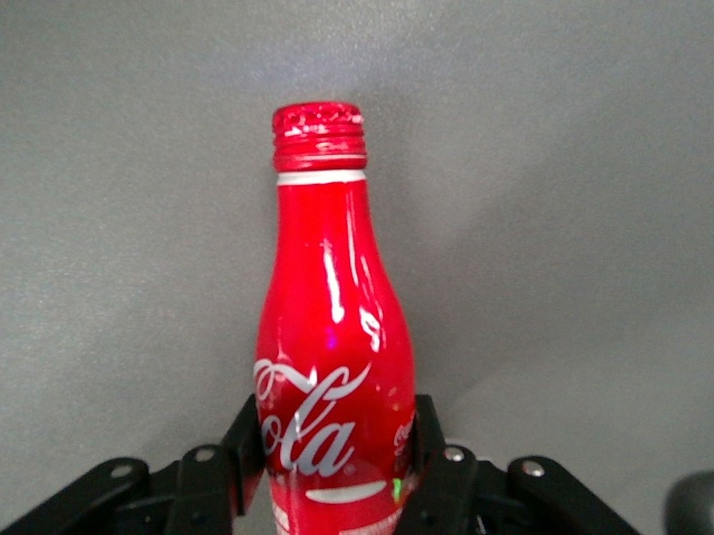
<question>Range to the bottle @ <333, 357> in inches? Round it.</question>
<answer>5 inches</answer>
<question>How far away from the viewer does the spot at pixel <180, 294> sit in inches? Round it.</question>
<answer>6 inches</answer>
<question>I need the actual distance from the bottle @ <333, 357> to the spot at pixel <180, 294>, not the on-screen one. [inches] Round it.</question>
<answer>3 inches</answer>
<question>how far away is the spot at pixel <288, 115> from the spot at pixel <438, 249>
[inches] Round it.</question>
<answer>3 inches</answer>
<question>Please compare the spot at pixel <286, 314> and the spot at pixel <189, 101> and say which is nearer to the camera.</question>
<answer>the spot at pixel <286, 314></answer>
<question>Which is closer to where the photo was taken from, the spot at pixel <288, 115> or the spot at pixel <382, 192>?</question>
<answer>the spot at pixel <288, 115></answer>
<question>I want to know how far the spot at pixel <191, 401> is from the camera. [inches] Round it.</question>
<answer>6 inches</answer>
